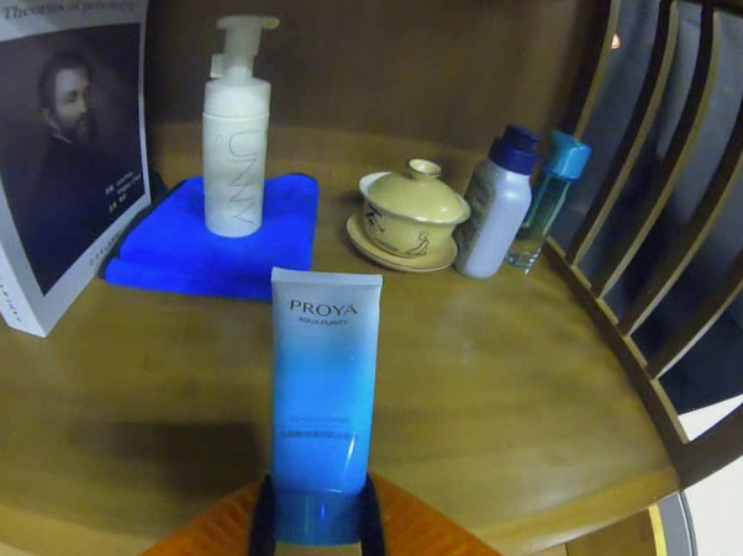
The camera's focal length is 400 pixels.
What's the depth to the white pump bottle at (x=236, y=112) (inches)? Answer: 8.4 inches
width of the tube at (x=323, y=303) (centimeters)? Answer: 3.1 centimeters
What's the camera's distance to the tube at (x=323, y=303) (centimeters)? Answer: 12.0 centimeters
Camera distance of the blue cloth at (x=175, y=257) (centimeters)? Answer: 25.2 centimeters
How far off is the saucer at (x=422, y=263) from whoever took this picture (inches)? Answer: 11.4 inches
